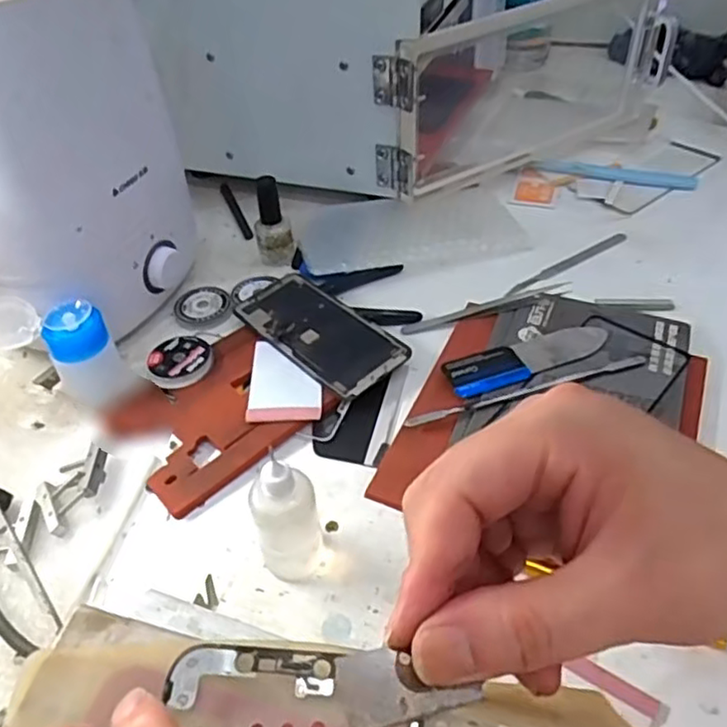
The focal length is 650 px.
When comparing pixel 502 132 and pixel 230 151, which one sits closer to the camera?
pixel 230 151

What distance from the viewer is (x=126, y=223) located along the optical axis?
454 millimetres

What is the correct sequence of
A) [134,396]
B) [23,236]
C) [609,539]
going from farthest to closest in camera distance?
[134,396] → [23,236] → [609,539]

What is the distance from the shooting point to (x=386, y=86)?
0.527m

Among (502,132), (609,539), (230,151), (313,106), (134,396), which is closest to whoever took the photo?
(609,539)

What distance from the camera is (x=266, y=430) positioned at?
0.426 metres

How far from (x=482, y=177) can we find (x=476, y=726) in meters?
0.530

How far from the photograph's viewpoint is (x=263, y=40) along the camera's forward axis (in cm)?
54.1

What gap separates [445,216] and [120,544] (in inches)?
15.06

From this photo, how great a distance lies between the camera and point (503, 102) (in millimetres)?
785

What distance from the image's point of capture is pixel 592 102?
0.752 m

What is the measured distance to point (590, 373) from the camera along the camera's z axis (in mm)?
449

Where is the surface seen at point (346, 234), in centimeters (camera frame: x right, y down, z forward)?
(-1.5, -10.8, 54.2)

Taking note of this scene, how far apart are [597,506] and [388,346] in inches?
11.63

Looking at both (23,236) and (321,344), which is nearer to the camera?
(23,236)

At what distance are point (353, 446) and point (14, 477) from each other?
0.219m

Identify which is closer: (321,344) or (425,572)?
(425,572)

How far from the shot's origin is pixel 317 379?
0.456m

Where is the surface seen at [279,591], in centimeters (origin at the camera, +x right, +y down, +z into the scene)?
(-4.6, 12.5, 36.3)

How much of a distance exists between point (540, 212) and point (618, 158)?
0.442 feet

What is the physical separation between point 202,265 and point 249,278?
0.054 m

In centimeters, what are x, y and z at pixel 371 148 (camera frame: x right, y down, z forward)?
(0.7, -19.0, 57.0)

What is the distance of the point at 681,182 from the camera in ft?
2.050
